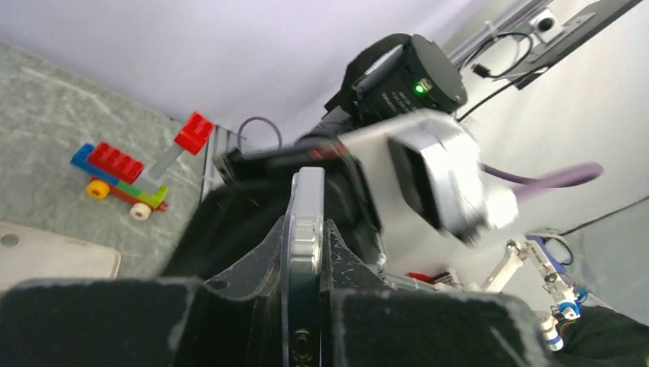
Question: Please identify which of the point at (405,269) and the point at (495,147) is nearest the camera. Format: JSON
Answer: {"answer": "point at (495,147)"}

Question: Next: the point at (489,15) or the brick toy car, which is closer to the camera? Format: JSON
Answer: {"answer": "brick toy car"}

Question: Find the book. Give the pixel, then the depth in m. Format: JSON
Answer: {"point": null, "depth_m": null}

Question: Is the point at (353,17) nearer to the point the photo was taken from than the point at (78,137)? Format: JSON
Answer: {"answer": false}

